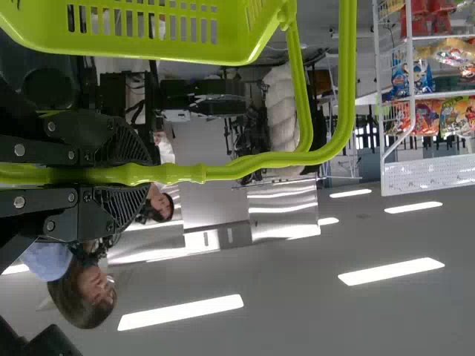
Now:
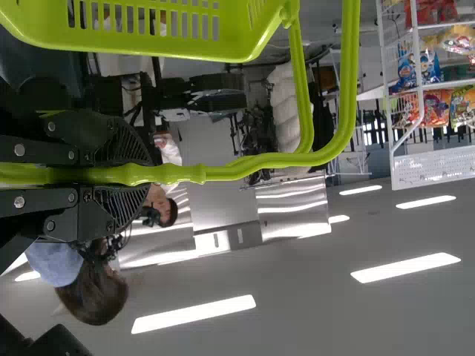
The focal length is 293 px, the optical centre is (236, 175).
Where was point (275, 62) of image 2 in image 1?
[271, 64]
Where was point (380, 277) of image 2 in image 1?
[366, 280]
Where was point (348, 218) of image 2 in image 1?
[337, 221]
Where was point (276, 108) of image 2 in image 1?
[271, 110]
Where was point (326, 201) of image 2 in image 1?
[316, 203]
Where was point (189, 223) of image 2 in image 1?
[179, 221]
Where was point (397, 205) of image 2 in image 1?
[386, 210]
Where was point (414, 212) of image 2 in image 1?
[402, 217]
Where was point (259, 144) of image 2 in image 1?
[252, 145]
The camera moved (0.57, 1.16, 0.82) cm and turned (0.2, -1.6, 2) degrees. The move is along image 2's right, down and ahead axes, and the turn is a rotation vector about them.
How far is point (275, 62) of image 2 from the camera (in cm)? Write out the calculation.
Same point in image 1: (271, 64)
Lens distortion: small
Corrected for the turn = (271, 64) rotated by (-0.2, 1.6, -2) degrees = (275, 63)
Parallax in y = 63 - 62 = 1 px, too small to triangulate
Depth by eye ≈ 358.0 cm
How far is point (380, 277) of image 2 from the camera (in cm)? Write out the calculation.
Same point in image 1: (366, 280)
Lens distortion: small
Corrected for the turn = (366, 280) rotated by (-0.2, 1.6, -2) degrees = (380, 278)
Parallax in y = 278 - 277 = 1 px, too small to triangulate
Depth by eye ≈ 318.1 cm
